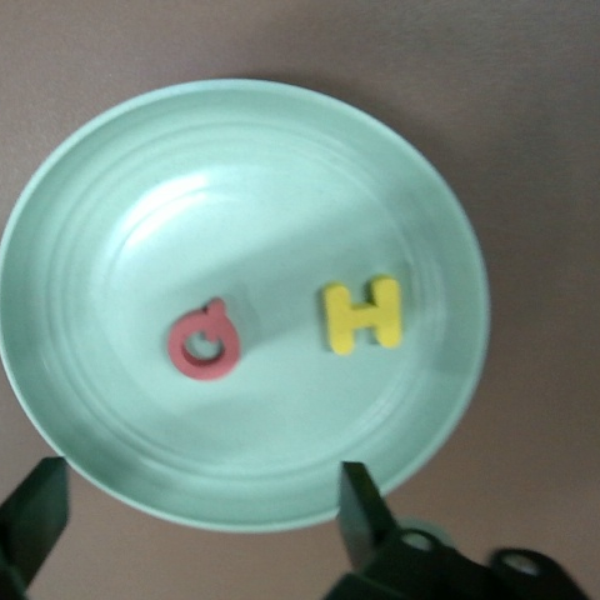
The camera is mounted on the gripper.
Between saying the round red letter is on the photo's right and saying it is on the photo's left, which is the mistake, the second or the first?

The first.

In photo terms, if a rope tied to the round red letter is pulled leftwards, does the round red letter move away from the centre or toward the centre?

Away from the centre.

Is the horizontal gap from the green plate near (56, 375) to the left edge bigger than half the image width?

No.

